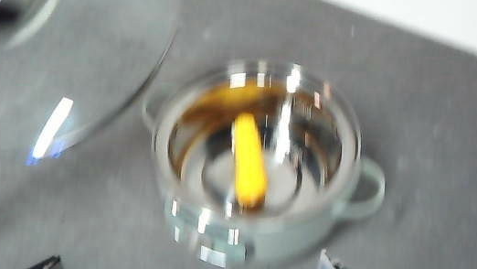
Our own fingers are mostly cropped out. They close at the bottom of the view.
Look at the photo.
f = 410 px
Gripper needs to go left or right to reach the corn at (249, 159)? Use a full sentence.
To center on the corn at (249, 159), the arm must translate right.
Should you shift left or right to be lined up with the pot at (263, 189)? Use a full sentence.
The pot at (263, 189) lies to the gripper's right.
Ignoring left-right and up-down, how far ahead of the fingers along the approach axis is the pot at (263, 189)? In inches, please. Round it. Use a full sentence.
In the pointing direction, the distance still to close between the jaws and the pot at (263, 189) is 15 in.
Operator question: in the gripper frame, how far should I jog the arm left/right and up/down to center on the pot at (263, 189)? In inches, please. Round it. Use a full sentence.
In the tool frame, pointing the fingers straight at the pot at (263, 189) calls for a shift of 3 in to the right and 5 in down.
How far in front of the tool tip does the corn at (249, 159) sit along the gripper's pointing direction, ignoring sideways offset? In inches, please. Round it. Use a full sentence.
The approach depth from the fingertips to the corn at (249, 159) is about 16 in.
